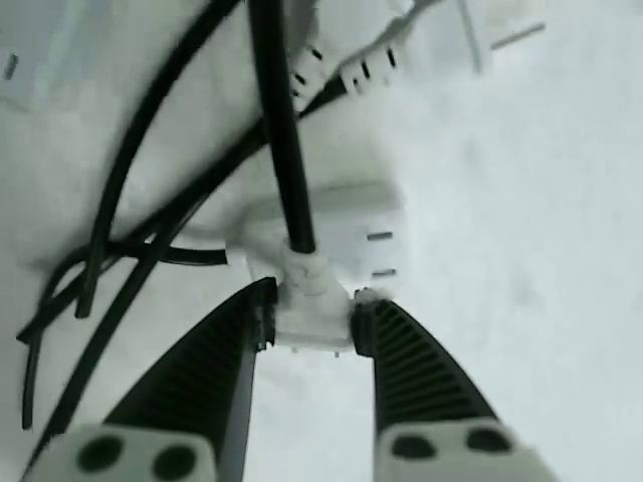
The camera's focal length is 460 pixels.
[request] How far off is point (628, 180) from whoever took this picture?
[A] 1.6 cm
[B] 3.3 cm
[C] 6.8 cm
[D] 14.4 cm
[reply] [D]
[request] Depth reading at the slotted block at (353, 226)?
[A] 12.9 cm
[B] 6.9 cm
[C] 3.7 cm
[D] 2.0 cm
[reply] [A]
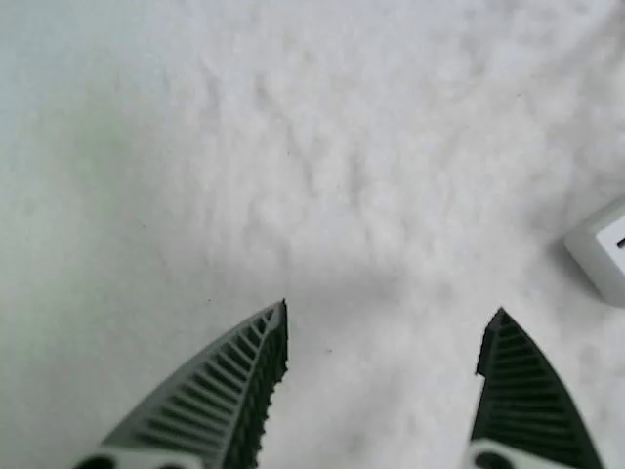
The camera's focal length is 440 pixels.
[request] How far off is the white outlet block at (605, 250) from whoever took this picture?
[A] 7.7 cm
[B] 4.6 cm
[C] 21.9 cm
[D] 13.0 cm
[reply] [D]
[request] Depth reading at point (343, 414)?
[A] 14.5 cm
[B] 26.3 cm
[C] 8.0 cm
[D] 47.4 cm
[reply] [A]
